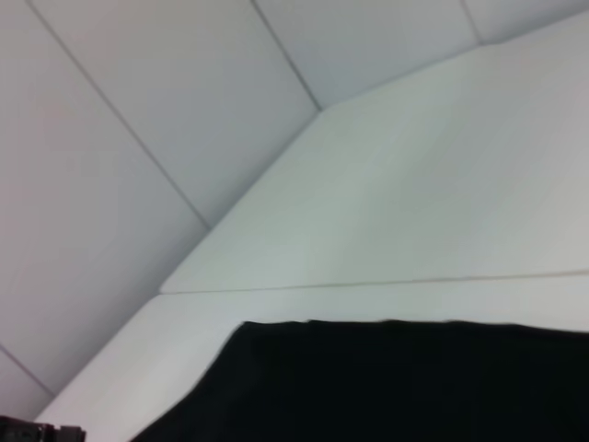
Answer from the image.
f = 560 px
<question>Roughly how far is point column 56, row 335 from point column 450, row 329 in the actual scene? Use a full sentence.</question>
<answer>A string stretched from point column 56, row 335 to point column 450, row 329 would measure 27.5 inches.</answer>
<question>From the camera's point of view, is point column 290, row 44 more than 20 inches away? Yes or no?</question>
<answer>Yes.</answer>
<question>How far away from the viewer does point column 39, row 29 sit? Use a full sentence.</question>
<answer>The depth at point column 39, row 29 is 35.3 inches.</answer>
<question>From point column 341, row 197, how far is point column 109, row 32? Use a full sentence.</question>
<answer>Point column 109, row 32 lies at a distance from point column 341, row 197 of about 20.1 inches.</answer>
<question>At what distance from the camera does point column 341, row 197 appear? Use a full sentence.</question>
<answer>Seen from the camera, point column 341, row 197 lies at a depth of 31.5 inches.</answer>
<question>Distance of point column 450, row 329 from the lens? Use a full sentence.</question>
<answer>Looking through the camera, point column 450, row 329 is about 17.9 inches away.</answer>
